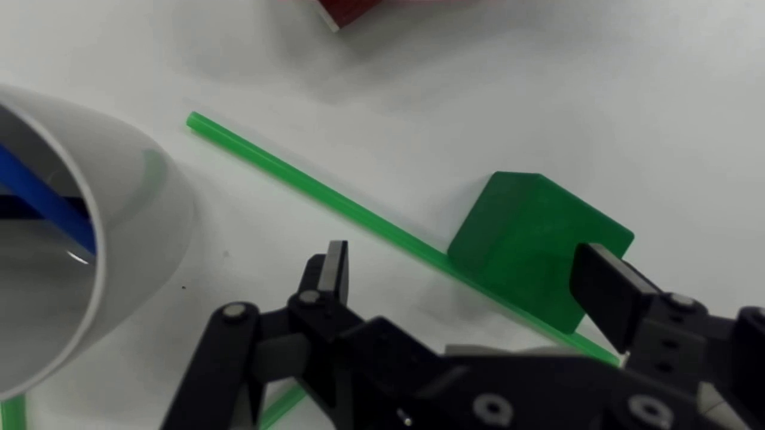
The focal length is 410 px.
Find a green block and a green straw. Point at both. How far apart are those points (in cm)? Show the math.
Green block: at (527, 224), depth ≈ 16.1 cm
Green straw: at (211, 130), depth ≈ 19.4 cm
Difference across the image ≈ 14.4 cm
Depth difference = 19.4 - 16.1 = 3.3 cm
Total distance = sqrt(difference across the image^2 + depth difference^2) = sqrt(14.4^2 + 3.3^2) = 14.8 cm
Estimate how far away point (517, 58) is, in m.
0.202
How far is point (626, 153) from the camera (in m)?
0.212
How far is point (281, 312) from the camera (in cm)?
11.9
